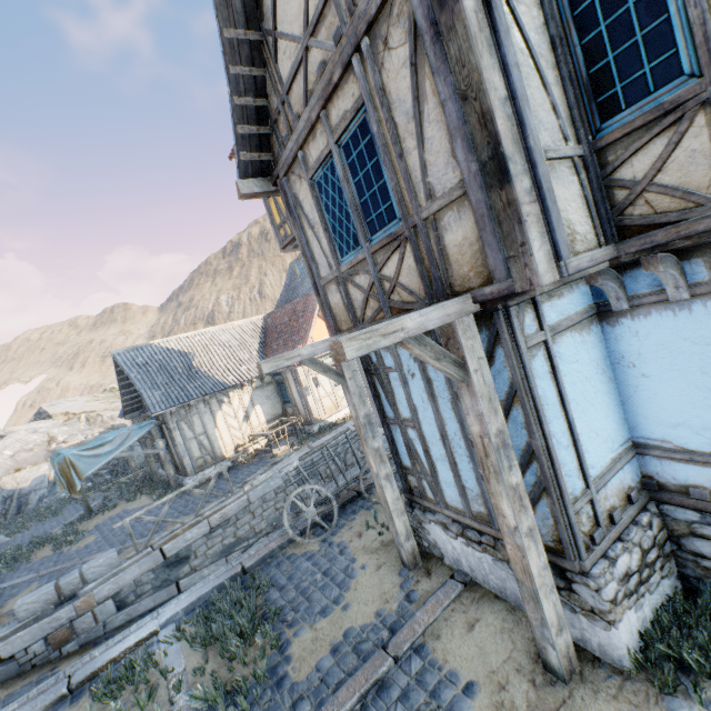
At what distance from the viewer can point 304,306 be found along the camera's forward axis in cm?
1723

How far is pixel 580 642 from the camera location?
396 centimetres

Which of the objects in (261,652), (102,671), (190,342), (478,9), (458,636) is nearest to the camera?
(478,9)

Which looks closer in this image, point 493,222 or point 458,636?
point 493,222

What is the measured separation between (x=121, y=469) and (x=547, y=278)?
26646 mm

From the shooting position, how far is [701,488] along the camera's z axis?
3.92 metres

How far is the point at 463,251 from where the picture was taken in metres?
3.41

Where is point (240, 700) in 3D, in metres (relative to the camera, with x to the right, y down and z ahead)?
(-1.44, 4.31, 4.45)

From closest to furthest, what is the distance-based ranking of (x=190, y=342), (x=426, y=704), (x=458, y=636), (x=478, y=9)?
(x=478, y=9)
(x=426, y=704)
(x=458, y=636)
(x=190, y=342)

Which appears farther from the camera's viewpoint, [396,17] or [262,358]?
[262,358]

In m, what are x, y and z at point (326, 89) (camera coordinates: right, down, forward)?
(-0.35, -3.19, 4.26)

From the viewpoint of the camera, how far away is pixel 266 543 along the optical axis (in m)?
8.27

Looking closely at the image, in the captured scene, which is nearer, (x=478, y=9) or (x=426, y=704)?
(x=478, y=9)

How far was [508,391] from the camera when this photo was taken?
371 centimetres

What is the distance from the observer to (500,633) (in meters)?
4.41

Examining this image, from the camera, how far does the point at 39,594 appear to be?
330 inches

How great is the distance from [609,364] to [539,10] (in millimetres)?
3665

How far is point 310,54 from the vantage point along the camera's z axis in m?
4.41

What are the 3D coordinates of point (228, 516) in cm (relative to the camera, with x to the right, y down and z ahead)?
(-405, 511, 1132)

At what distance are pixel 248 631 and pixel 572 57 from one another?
833 centimetres

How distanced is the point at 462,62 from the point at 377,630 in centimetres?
663

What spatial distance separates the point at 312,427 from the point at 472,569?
11690mm

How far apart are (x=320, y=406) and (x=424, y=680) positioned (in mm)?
13139
